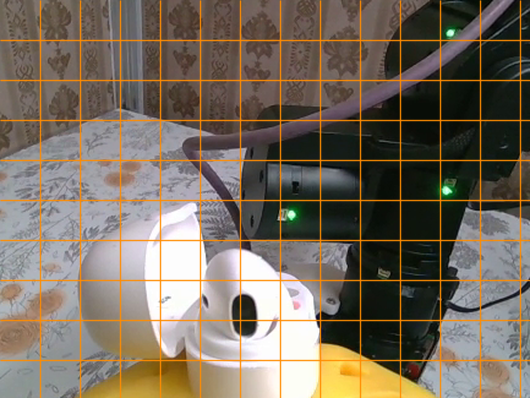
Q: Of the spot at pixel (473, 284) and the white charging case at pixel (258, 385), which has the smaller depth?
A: The white charging case at pixel (258, 385) is the nearer one.
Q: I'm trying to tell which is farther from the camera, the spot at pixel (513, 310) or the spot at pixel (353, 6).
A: It would be the spot at pixel (353, 6).
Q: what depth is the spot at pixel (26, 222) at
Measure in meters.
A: Approximately 0.530 metres.
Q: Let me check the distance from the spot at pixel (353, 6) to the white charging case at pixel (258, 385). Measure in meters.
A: Straight line: 0.705 metres.
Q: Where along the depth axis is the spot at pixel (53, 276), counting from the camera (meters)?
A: It's about 0.458 metres away.
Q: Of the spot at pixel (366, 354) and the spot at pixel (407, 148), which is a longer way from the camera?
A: The spot at pixel (366, 354) is further.
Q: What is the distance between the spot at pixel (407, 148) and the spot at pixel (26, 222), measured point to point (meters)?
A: Somewhere around 0.455 metres.
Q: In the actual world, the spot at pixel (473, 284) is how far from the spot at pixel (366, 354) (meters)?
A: Around 0.294 metres.
